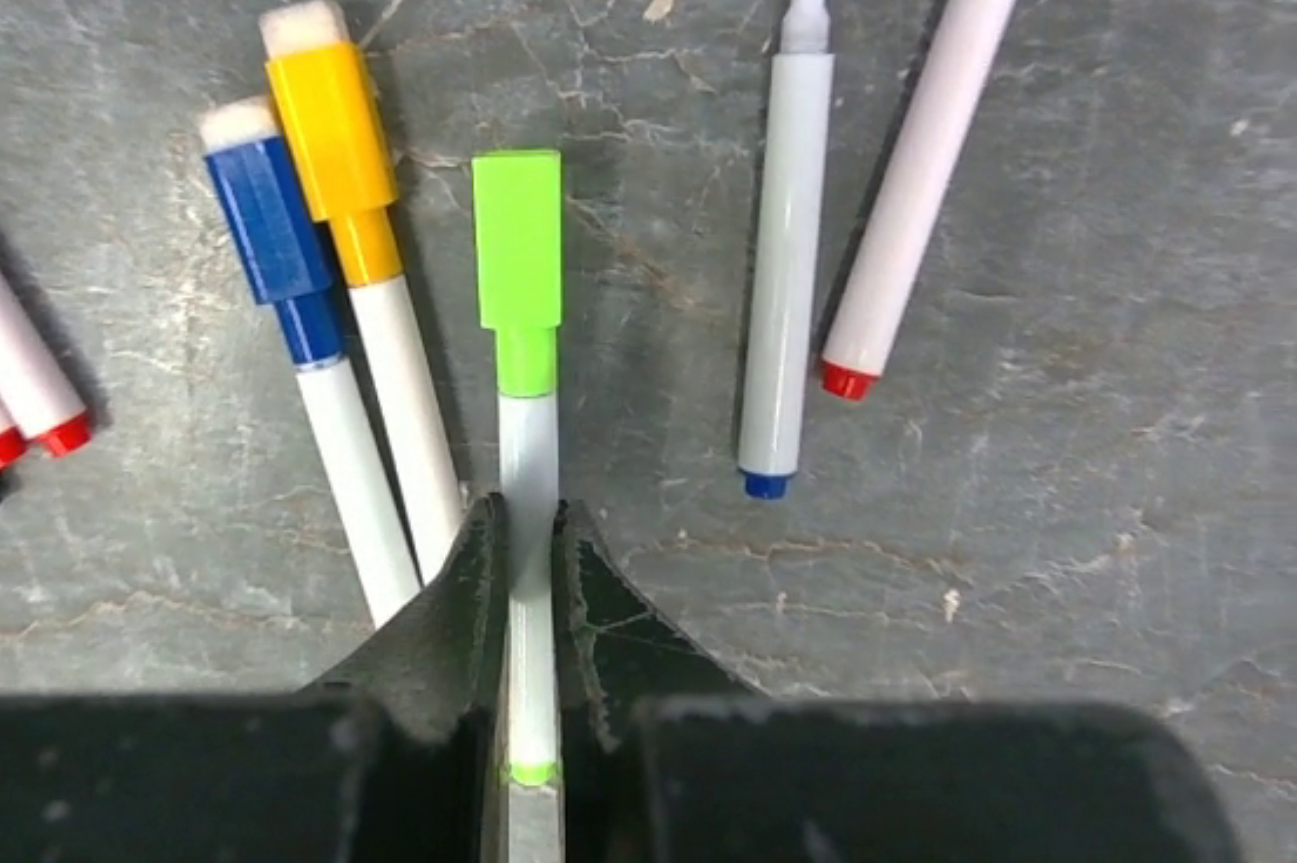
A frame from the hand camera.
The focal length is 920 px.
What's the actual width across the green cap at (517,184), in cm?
1.1 centimeters

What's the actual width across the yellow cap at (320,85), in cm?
1.3 centimeters

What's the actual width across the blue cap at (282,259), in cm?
1.2 centimeters

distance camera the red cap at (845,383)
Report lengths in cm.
15.0 centimeters

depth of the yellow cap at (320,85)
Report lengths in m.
0.132 meters

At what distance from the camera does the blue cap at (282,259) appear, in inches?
5.5 inches

